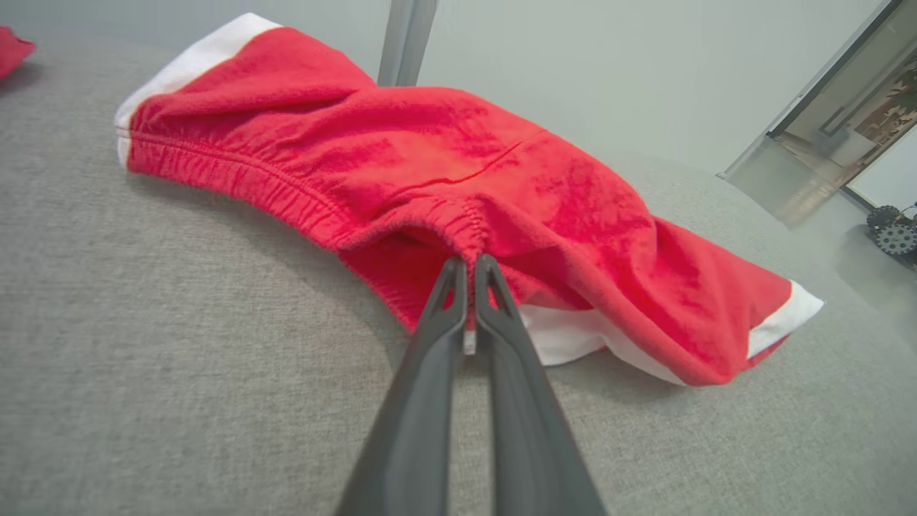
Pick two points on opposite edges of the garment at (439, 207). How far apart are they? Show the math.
True size ≈ 29.4 cm
Edge pixels: (175, 58), (737, 376)
Size in pixels = √((737 - 175)² + (376 - 58)²) = 646 px
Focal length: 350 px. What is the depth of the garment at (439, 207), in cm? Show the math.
Depth = focal length × true size / size in pixels = 350 × 29.4 / 646 = 15.9 cm
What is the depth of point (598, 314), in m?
0.15
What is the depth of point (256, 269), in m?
0.14
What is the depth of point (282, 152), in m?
0.15
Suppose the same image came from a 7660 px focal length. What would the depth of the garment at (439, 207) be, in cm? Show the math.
Depth = focal length × true size / size in pixels = 7660 × 29.4 / 646 = 348.6 cm
